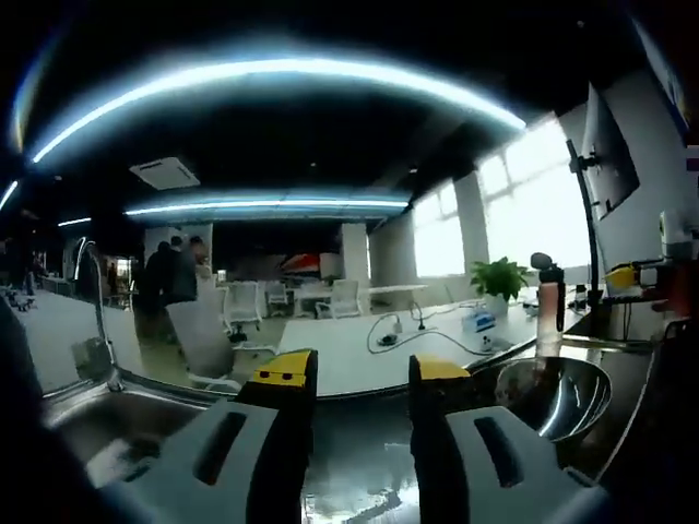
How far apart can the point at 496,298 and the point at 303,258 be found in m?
5.033

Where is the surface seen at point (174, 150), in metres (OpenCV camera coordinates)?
(-2.424, -1.332, 2.126)

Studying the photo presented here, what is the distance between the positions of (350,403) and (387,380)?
0.211 metres

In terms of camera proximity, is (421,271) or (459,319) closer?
(459,319)

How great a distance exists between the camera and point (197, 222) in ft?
12.654

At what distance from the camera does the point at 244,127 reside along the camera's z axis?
2301mm

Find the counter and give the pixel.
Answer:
(360,480)

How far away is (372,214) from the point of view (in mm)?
5718

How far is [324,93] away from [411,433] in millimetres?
2669

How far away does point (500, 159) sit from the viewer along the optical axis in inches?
115.24

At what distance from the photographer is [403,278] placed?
18.677ft

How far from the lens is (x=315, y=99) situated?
83.19 inches

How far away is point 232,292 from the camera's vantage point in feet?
8.557

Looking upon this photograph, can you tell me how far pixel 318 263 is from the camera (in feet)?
18.985

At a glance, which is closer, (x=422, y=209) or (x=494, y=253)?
(x=494, y=253)

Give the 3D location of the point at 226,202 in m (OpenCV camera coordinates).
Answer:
(-2.531, -0.934, 3.917)

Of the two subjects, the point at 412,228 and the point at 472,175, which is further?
the point at 412,228

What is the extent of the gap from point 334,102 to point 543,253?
8.239 feet
